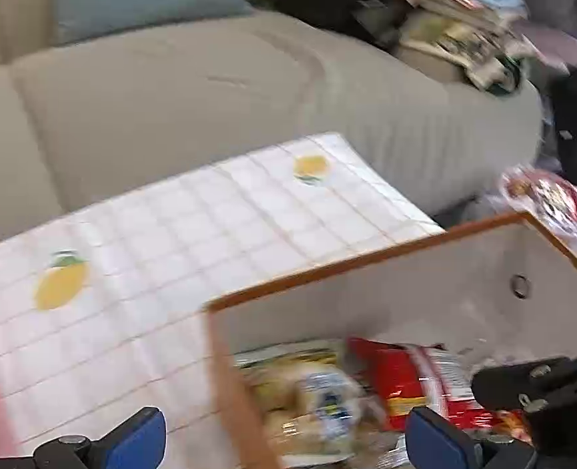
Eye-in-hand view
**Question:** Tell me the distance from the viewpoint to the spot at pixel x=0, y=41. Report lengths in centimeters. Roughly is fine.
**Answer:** about 94 cm

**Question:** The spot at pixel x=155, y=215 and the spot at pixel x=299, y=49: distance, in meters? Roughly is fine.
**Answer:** about 0.51 m

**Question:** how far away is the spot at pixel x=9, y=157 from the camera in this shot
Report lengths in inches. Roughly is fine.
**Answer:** about 25 in

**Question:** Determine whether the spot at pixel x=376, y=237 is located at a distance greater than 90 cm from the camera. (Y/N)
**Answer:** N

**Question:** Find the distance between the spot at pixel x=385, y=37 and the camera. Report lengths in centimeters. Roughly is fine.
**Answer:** about 103 cm

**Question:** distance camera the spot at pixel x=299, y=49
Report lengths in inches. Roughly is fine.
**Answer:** about 35 in

